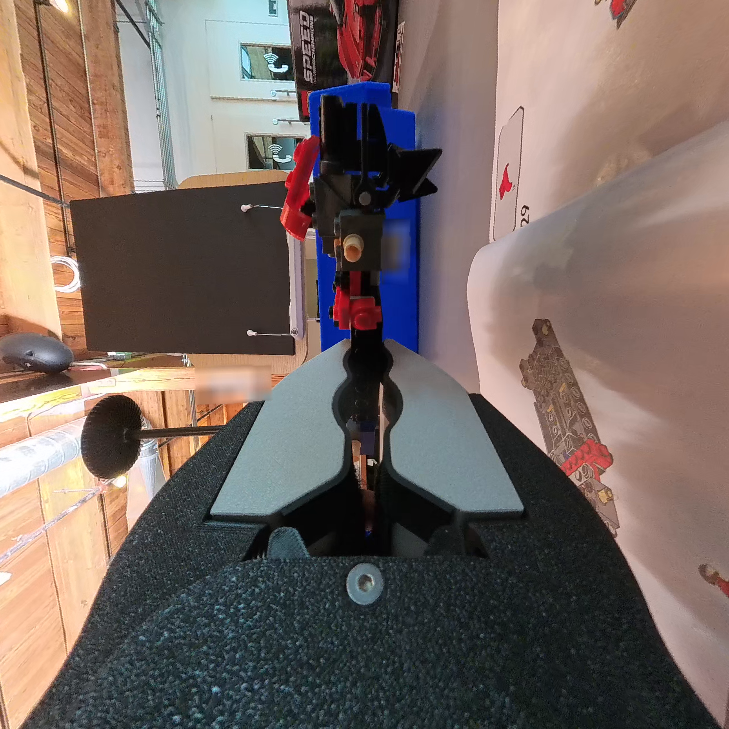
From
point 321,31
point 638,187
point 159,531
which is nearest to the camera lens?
point 159,531

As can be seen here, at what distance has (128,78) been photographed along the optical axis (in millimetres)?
3775

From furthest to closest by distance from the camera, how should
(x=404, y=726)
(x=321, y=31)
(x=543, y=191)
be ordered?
(x=321, y=31) → (x=543, y=191) → (x=404, y=726)

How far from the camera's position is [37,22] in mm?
2859

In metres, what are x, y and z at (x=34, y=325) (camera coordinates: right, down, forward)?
(-2.695, -0.316, 2.598)

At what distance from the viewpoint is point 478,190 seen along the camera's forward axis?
187 millimetres

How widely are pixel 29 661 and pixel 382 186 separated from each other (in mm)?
4537

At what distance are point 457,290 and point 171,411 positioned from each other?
17.214ft

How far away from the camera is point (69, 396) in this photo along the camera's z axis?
239.7 cm

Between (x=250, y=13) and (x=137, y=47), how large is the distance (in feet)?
4.668

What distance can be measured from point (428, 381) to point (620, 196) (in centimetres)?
7.4

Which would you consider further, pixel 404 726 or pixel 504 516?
pixel 504 516

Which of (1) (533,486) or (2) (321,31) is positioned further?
(2) (321,31)

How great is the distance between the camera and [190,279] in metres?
0.573

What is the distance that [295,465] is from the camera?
0.074 meters

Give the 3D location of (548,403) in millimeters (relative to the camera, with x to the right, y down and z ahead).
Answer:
(71, 15, 122)

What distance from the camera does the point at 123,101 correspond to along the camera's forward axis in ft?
11.792

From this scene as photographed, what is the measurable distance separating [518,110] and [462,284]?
9.4 cm

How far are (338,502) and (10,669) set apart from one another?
14.306ft

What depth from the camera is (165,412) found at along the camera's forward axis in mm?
4520

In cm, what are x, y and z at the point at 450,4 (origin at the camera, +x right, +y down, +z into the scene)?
(6.2, -26.2, 23.0)

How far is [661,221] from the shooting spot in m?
0.077
